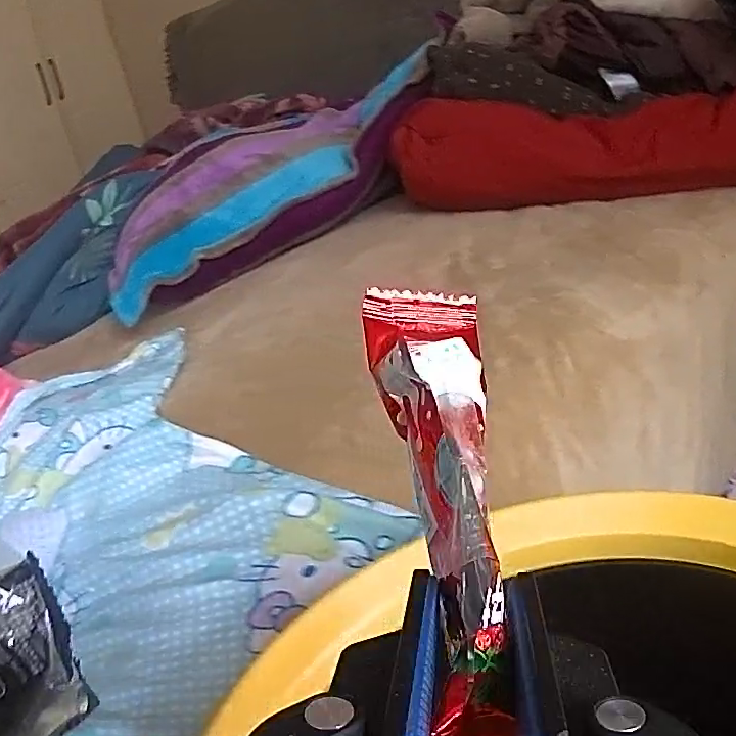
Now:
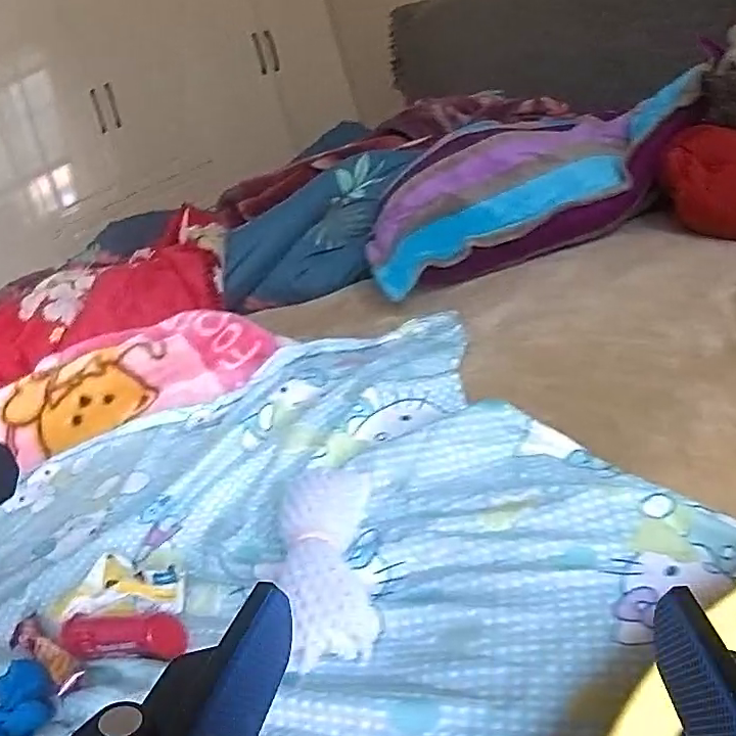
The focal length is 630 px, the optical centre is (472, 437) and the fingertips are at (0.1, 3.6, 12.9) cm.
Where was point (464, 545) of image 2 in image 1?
[128, 568]
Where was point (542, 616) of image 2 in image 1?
[183, 632]
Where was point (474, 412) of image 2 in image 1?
[142, 433]
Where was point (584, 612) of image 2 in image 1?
[220, 624]
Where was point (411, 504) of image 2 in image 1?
[98, 533]
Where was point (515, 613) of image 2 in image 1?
[163, 631]
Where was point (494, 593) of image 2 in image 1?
[149, 613]
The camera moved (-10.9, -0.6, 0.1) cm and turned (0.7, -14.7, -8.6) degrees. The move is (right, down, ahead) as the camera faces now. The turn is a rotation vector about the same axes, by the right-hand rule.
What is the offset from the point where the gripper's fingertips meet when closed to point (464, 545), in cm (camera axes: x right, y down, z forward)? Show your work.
Match in image 1: (128, 568)
Lens distortion: too large to triangulate
Depth by eye ≈ 33.6 cm
Right of the camera = (x − centre x) × depth ÷ focal length = (464 − 472) × 33.6 ÷ 630 = -0.4 cm
Down from the camera = (y − centre y) × depth ÷ focal length = (545 − 437) × 33.6 ÷ 630 = 5.8 cm
Offset = (right, down, depth) − fingertips = (-0.4, 5.8, 33.6) − (0.1, 3.6, 12.9) = (-0.5, 2.2, 20.7) cm
Would the fingertips close on that exact spot? no
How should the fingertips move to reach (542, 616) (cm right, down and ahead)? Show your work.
Match in image 1: (183, 632)
Lens distortion: too large to triangulate
Depth by eye ≈ 28.5 cm
Right of the camera ≈ 3.3 cm
Down from the camera ≈ 8.4 cm
Offset = (right, down, depth) − fingertips = (3.3, 8.4, 28.5) − (0.1, 3.6, 12.9) = (3.2, 4.8, 15.6) cm
Would the fingertips close on that exact spot? no
